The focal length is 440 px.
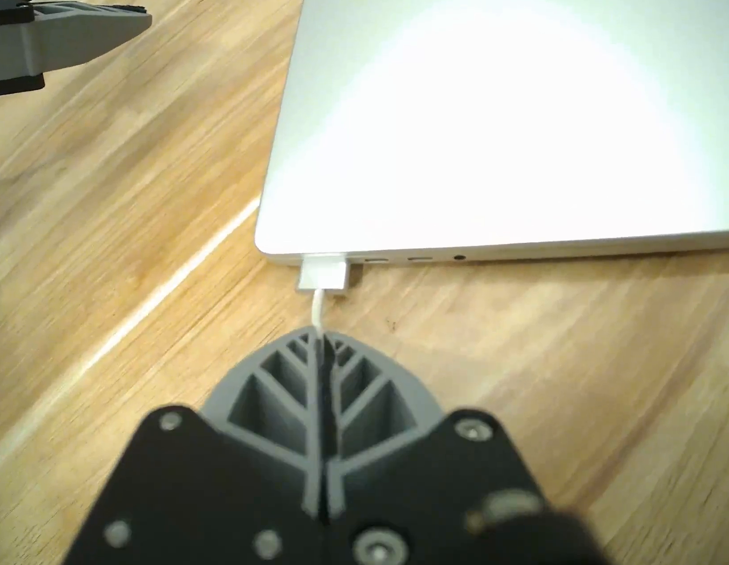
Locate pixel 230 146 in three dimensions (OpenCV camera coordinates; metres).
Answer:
(-0.066, -0.067, 0.203)

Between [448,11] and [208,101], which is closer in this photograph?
[448,11]

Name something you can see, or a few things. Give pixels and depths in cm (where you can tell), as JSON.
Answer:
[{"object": "slim silver MacBook", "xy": [525, 63], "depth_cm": 15.8}, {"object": "thin white charging cable", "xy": [316, 304]}]

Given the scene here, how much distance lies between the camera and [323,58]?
18.6cm

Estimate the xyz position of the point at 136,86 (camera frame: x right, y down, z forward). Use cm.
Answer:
(-14.6, -12.4, 24.6)

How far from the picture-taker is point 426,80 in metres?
0.166

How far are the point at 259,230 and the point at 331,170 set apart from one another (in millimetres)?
36

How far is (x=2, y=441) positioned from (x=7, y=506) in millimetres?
30

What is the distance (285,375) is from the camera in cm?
10.5

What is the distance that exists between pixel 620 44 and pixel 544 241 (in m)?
0.091

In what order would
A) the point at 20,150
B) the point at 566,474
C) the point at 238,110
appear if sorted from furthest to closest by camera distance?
1. the point at 20,150
2. the point at 238,110
3. the point at 566,474

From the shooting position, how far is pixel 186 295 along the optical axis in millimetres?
176

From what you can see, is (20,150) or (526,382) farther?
(20,150)

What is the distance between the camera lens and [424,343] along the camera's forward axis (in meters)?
0.147

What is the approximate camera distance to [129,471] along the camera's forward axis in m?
0.065

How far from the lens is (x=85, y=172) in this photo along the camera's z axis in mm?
225

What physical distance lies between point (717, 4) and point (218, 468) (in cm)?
23.6

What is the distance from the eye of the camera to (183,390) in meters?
0.160
